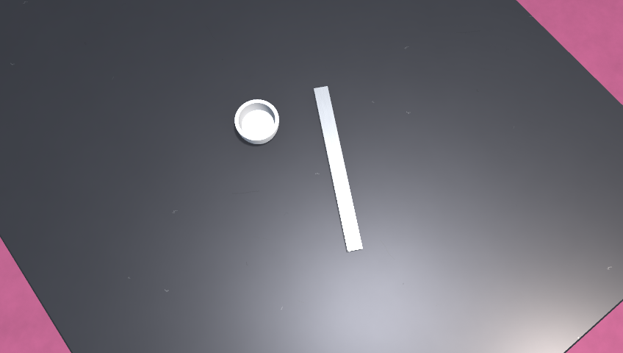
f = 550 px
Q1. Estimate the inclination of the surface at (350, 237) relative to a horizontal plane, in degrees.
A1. 0

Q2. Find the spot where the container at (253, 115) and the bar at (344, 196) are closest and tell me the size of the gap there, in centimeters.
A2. 4.4

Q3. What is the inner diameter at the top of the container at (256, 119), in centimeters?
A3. 3.8

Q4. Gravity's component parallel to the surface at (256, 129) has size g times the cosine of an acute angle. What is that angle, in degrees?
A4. 90

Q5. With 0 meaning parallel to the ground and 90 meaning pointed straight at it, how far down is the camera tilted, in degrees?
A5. 73

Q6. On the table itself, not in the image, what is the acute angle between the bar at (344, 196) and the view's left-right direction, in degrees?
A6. 79

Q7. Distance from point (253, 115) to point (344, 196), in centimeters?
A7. 13.0

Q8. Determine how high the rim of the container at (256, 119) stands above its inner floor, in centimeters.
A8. 1.4

